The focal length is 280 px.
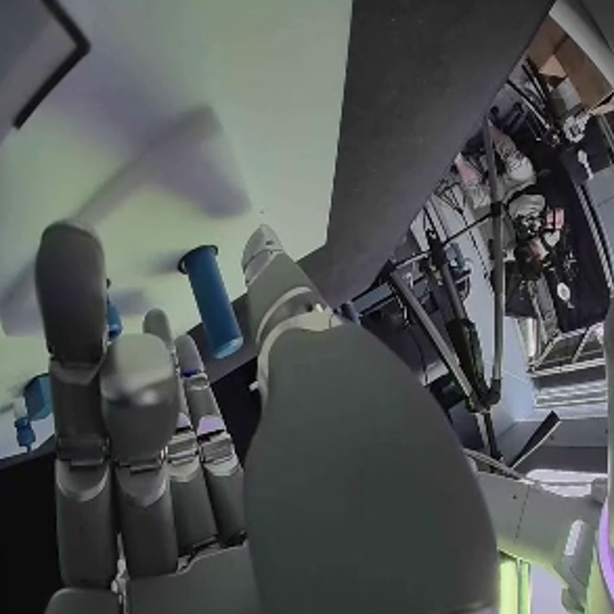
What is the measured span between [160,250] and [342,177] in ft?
0.38

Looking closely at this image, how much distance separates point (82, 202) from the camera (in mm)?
71

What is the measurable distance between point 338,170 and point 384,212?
12.5cm

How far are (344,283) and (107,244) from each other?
0.40 meters

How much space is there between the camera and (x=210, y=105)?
0.269 ft

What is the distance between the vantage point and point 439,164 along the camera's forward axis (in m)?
0.23

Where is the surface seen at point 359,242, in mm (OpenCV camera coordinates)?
(59, -59, 317)

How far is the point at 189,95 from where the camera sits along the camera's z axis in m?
0.07

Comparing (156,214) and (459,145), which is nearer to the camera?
(156,214)

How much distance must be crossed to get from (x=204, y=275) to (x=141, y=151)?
0.204 feet

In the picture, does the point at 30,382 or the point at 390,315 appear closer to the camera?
the point at 30,382

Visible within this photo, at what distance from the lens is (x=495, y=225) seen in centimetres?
55.9

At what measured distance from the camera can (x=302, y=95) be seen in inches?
4.01

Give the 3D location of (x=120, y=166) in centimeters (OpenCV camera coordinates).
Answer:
(-5.6, -3.8, 7.3)

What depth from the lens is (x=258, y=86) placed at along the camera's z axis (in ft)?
0.29

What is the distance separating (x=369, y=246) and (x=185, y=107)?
30.5cm

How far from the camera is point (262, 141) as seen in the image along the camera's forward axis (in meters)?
0.11

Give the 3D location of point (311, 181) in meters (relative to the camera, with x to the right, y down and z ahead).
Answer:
(0.003, -0.057, 0.157)

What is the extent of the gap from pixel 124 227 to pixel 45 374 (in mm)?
108

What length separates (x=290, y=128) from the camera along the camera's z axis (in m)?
0.11

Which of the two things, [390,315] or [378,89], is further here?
[390,315]

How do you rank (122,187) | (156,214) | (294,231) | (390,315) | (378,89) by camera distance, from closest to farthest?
(122,187), (156,214), (378,89), (294,231), (390,315)

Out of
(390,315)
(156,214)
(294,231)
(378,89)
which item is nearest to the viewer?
(156,214)
